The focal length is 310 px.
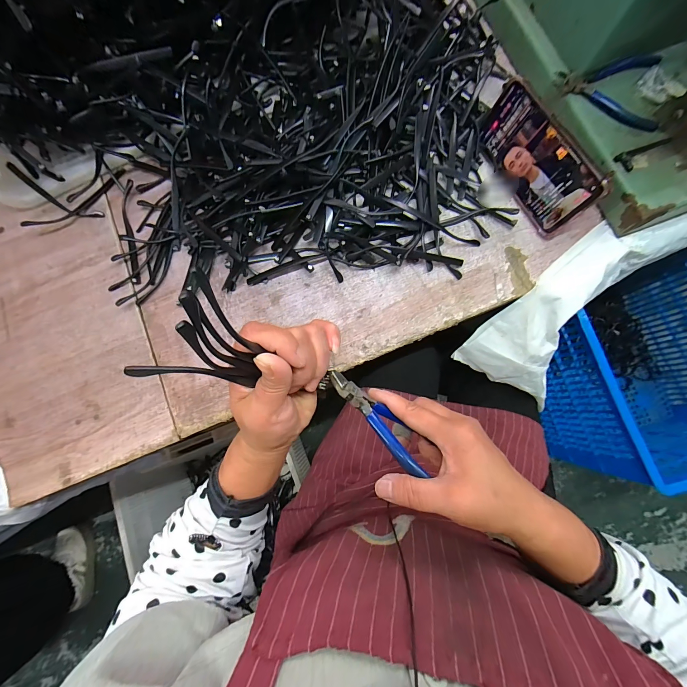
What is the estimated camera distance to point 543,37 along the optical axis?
0.395 m

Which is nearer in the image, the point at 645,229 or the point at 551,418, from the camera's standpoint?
the point at 645,229

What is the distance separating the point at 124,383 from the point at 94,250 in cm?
18.2

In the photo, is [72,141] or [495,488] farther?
[72,141]

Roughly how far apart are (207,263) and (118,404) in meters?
0.198

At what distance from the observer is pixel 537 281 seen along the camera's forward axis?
37.5 centimetres

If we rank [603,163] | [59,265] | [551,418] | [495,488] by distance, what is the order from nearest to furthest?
[495,488]
[603,163]
[59,265]
[551,418]

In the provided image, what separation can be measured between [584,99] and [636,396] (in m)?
1.074

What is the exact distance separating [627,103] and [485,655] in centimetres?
57.2

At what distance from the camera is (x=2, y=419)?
1.201 ft

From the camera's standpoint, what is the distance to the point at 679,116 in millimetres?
339

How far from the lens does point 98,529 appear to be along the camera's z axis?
101.7 centimetres

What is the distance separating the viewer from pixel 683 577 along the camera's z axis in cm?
92.9

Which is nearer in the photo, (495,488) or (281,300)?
(495,488)

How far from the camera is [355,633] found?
179 millimetres

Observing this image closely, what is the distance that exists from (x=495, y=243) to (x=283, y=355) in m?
0.324

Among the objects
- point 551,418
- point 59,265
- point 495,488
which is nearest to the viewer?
point 495,488

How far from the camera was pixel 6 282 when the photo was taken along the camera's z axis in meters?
0.399

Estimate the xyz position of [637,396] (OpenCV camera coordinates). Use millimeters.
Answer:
(981, 177, 1042)

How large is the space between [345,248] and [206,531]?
0.324 meters

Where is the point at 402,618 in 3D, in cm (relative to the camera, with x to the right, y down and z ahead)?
(3.6, 16.7, 18.9)

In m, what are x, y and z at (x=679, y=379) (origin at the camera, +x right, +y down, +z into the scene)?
(1.072, 0.116, 0.997)

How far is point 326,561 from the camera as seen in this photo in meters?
0.239
